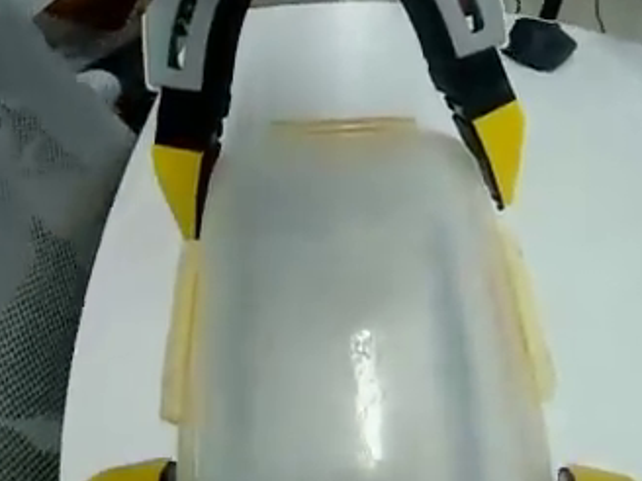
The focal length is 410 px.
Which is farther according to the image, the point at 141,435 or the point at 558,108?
the point at 558,108

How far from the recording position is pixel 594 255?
21.3cm

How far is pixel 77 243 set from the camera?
0.251 m

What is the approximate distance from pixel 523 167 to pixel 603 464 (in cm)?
19.6

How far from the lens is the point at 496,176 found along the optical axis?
0.491 ft

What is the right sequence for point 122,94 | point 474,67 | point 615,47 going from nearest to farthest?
point 474,67 → point 615,47 → point 122,94

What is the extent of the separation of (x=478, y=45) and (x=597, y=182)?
192 millimetres

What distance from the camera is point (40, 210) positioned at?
227mm

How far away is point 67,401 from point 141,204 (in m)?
0.133

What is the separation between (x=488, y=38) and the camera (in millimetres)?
122

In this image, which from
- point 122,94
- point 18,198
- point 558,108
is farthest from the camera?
point 122,94

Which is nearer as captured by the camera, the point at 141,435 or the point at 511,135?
the point at 511,135

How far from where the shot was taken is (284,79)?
321 mm

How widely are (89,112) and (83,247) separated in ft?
0.332

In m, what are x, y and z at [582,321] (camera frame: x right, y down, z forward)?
(0.142, 0.043, 0.190)

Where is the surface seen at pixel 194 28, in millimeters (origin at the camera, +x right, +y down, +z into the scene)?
(-44, -73, 124)

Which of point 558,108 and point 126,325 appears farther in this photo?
point 558,108

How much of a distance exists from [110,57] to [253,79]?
1.291 ft

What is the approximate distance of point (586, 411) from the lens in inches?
6.39

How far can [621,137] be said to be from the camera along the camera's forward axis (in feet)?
0.905

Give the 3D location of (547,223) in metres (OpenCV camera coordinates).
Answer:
(0.139, -0.012, 0.228)

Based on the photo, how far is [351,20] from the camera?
0.383 meters

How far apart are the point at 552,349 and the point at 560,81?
271 millimetres
